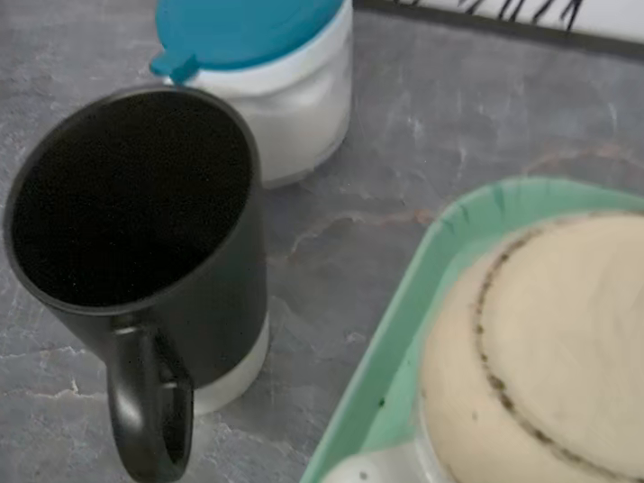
Quick sanity check: the surface at <193, 100> more than 10 centimeters out from the camera? Reply YES or NO. YES.
Say the depth of the surface at <94, 404>. Measure in centimeters. Approx. 25.6 centimeters.
depth of the surface at <29, 414>
Measure in centimeters. Approx. 25.4 centimeters.
what depth is the surface at <273, 451> at
Measure in centimeters. Approx. 24.3 centimeters.
Tell me how far into the scene the surface at <158, 398> sits, measured from the camera. Measure in centimeters. Approx. 17.0 centimeters.
